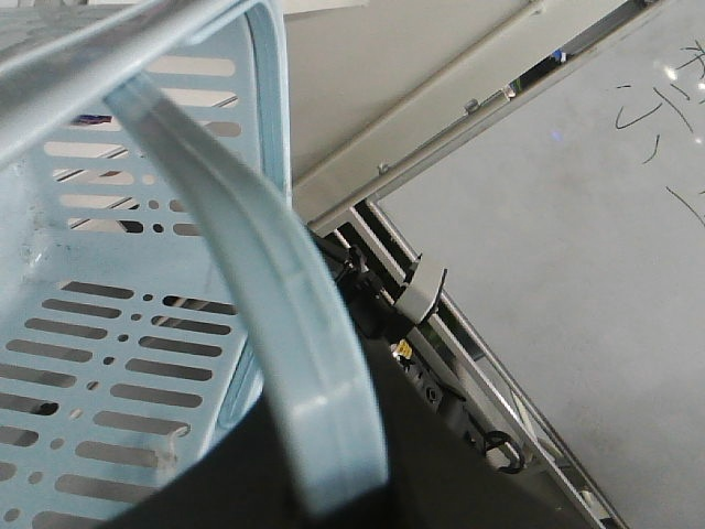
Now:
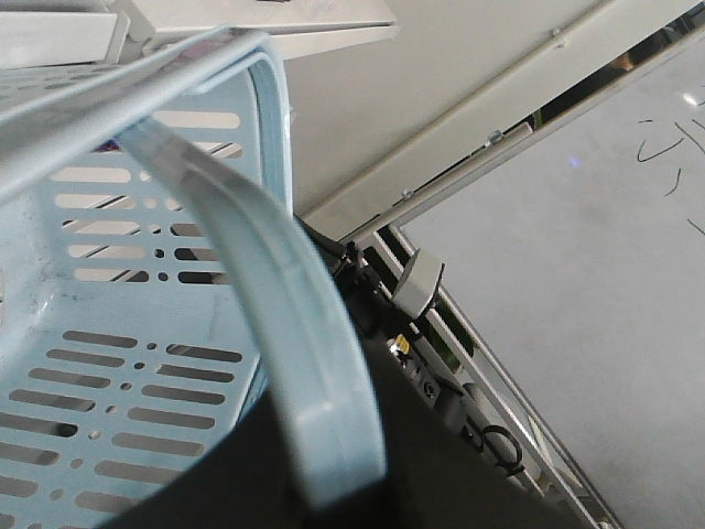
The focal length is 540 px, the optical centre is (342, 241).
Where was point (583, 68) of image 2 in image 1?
[561, 35]
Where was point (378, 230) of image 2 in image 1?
[355, 205]
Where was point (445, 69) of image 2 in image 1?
[422, 39]
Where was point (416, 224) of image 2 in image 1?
[394, 198]
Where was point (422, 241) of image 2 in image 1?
[401, 217]
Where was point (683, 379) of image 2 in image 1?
[662, 347]
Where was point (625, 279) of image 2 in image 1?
[604, 248]
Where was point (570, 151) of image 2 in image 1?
[548, 119]
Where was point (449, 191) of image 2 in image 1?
[427, 163]
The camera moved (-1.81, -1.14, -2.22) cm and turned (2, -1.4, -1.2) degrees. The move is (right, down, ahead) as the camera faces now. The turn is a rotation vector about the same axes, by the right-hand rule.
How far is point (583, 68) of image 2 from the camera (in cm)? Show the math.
In image 1: (561, 35)
Lens distortion: small
With the camera's turn undone = (561, 35) rotated by (-2, 1.4, 1.2) degrees = (578, 59)
Shift in y = 59 − 68 = -9 px, too small to triangulate
Estimated depth ≈ 113.6 cm
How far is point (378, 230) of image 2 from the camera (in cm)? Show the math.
In image 1: (355, 205)
Lens distortion: small
With the camera's turn undone = (355, 205) rotated by (-2, 1.4, 1.2) degrees = (369, 224)
Shift in x = 369 − 378 = -9 px, too small to triangulate
Estimated depth ≈ 107.2 cm
